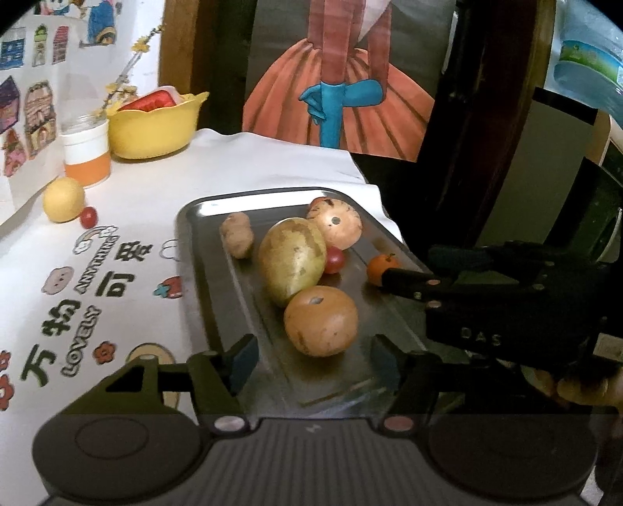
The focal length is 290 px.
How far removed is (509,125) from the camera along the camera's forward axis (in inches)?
23.90

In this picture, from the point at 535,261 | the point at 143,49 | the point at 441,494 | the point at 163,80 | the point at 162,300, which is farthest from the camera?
the point at 163,80

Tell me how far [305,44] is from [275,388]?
0.847m

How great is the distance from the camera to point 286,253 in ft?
0.662

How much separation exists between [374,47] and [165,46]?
580 mm

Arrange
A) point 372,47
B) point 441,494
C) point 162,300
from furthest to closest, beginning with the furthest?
point 372,47, point 162,300, point 441,494

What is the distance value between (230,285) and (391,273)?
12.7 centimetres

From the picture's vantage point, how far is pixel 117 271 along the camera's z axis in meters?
0.217

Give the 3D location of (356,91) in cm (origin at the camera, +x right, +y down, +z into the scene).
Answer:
(12.8, -54.1, 74.5)

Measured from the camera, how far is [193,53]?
17.72 inches

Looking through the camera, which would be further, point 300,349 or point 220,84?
point 220,84

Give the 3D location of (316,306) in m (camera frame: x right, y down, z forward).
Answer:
(0.001, 0.021, 0.173)

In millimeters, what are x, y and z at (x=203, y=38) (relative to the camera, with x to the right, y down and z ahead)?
(-259, -541, 473)

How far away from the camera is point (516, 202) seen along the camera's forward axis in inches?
24.81

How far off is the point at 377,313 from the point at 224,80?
30.96 inches

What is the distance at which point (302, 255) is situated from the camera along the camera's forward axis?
0.665ft

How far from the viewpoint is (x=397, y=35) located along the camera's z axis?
62.6cm

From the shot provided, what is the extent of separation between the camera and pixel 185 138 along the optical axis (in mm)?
440

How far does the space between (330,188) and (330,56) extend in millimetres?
587

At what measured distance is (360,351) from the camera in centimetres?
19.5

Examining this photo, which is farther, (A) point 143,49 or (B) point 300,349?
(A) point 143,49

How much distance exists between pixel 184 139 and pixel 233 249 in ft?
1.081

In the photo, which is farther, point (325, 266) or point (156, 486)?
point (325, 266)
